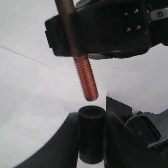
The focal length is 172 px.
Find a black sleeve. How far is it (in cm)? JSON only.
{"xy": [91, 140], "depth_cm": 10.4}
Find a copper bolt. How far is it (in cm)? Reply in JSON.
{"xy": [83, 75], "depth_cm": 12.3}
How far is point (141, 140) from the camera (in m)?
0.437
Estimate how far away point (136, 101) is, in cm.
74.5
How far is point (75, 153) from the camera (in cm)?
9.6
